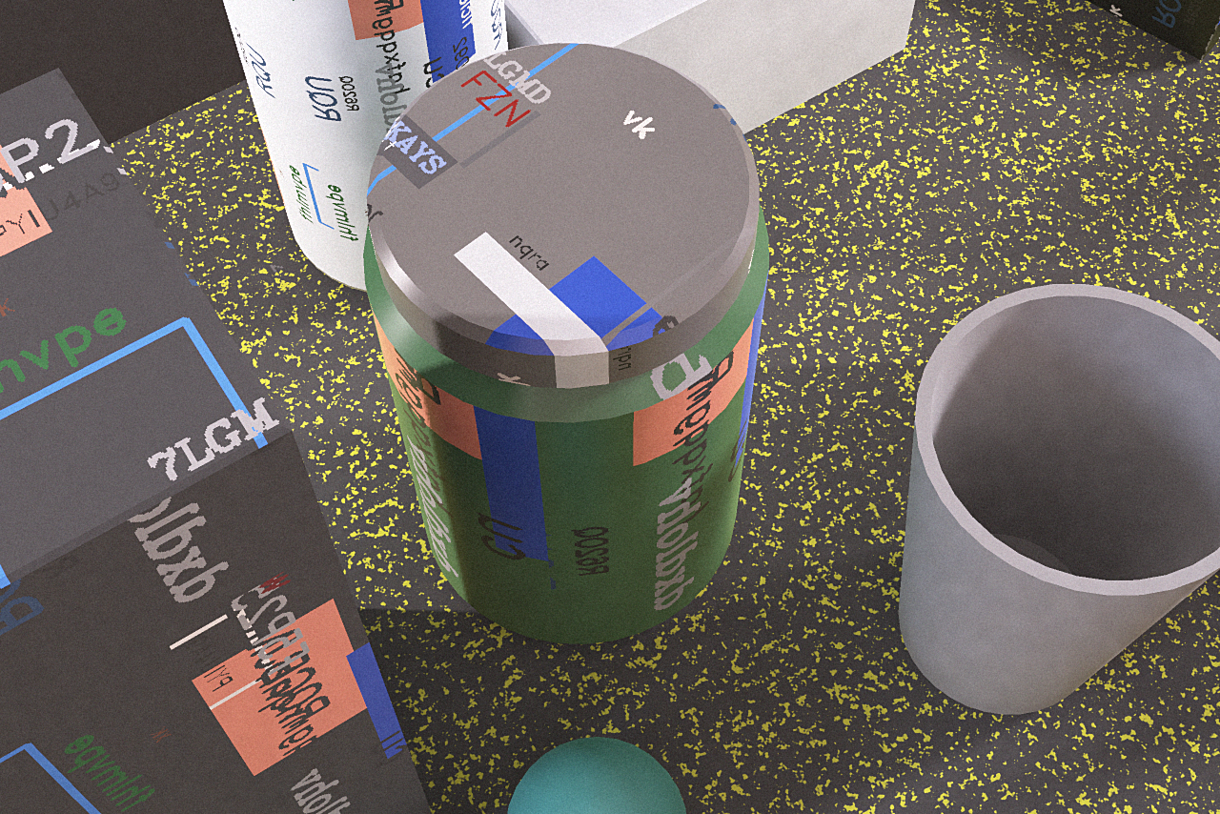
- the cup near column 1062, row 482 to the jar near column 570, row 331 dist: 6 inches.
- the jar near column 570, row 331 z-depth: 11 inches.
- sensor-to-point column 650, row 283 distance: 11 inches.
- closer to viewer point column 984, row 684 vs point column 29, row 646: Point column 29, row 646.
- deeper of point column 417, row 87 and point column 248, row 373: Point column 417, row 87.
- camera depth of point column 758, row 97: 18 inches.
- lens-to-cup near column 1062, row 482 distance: 15 inches.
